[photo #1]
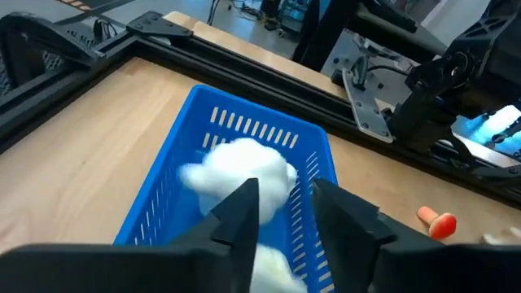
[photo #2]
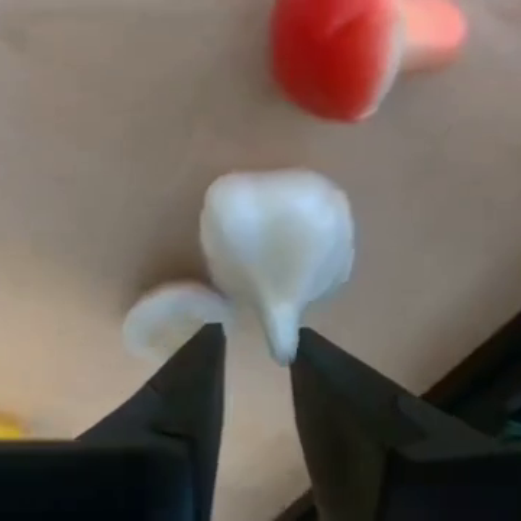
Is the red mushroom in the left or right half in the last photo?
Right.
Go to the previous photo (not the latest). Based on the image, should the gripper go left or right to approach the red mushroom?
Right.
